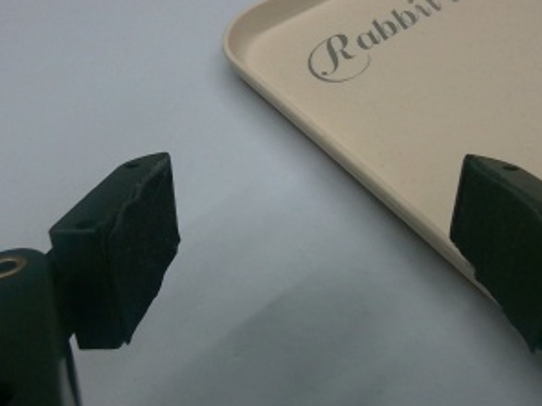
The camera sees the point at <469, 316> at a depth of 0.12 m.
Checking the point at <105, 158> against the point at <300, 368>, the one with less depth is the point at <300, 368>.
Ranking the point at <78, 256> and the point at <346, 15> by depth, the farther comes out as the point at <346, 15>.
